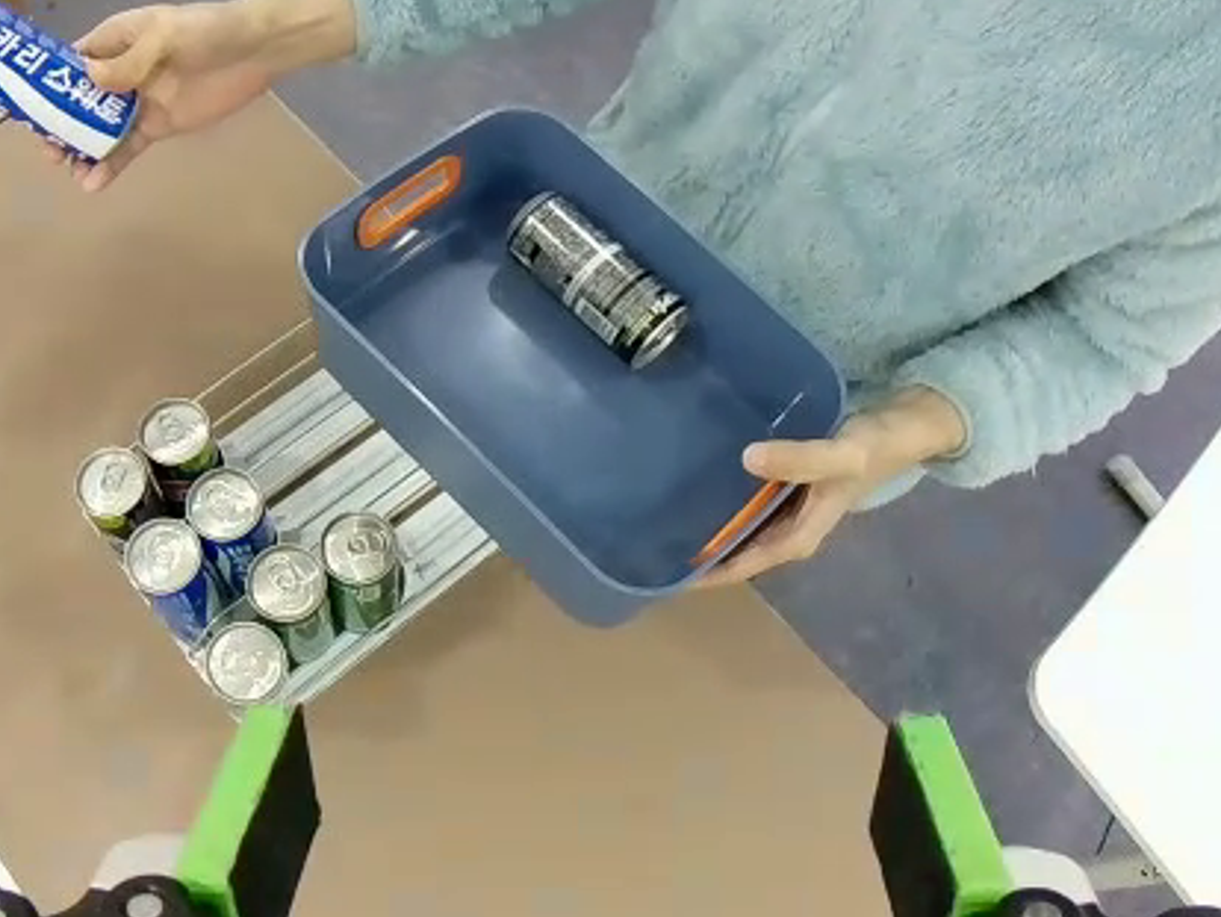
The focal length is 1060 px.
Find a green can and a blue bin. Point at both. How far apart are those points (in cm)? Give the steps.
Green can: at (358, 541), depth ≈ 67.4 cm
Blue bin: at (600, 473), depth ≈ 63.1 cm
Difference in the image plane ≈ 16.1 cm
Depth difference = 67.4 - 63.1 = 4.3 cm
Total distance = √(difference in the image plane² + depth difference²) = √(16.1² + 4.3²) = 16.7 cm
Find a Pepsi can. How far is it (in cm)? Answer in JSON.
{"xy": [228, 511], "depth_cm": 66.7}
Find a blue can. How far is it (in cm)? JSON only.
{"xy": [78, 113], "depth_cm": 54.9}
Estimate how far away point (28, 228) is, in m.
0.893
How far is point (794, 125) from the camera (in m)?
0.674
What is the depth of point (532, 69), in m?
2.237
